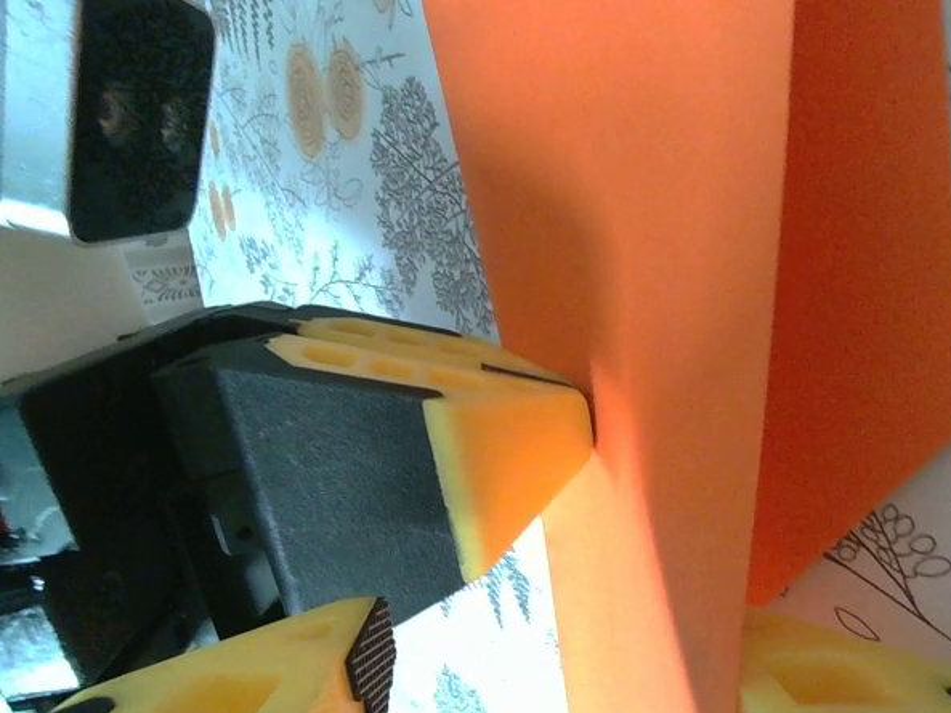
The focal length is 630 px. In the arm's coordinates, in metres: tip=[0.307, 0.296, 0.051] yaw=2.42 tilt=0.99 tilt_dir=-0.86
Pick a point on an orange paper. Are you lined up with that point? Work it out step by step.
Orange paper: at (621, 128)
Where the gripper would land if it went straight down: (677, 550)
Error right in the picture ≈ -0.018 m
Error up in the picture ≈ 0.070 m
Picture right, in the arm's axes = (cos(yaw), sin(yaw)) = (cos(2.42), sin(2.42)) = (-0.751, 0.661)
Picture up, in the arm's axes = (-sin(yaw), cos(yaw)) = (-0.661, -0.751)
Move = error right · picture right + error up · picture up = -0.018 · (-0.751, 0.661) + 0.070 · (-0.661, -0.751) = (-0.033, -0.064) m
Goal = tip + move = (0.307, 0.296) + (-0.033, -0.064) = (0.274, 0.232) m
Distance to move = √((-0.033)² + (-0.064)²) = 0.072 m
Lined up (within 0.02 m)? 0.072 ≥ 0.02, so no
